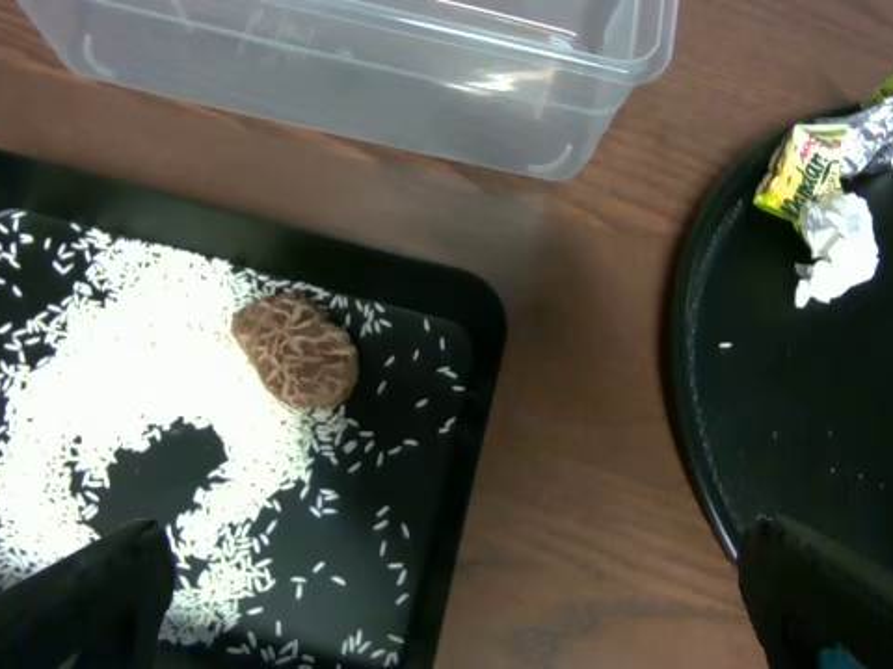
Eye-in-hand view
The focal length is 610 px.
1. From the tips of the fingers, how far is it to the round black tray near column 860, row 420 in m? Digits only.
0.298
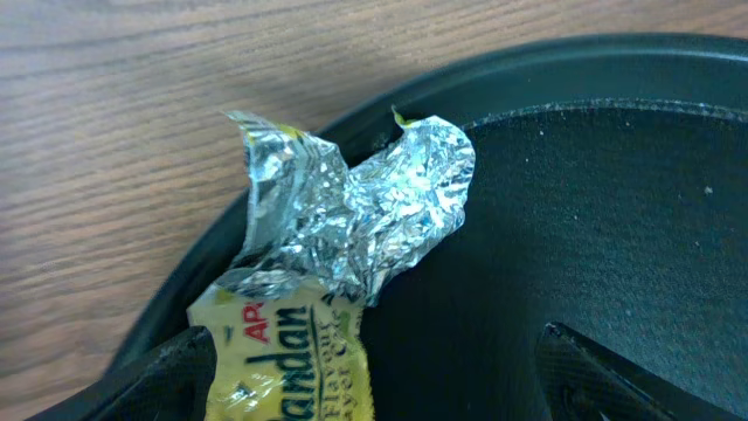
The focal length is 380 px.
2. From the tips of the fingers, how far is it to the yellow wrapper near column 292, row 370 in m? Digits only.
0.022
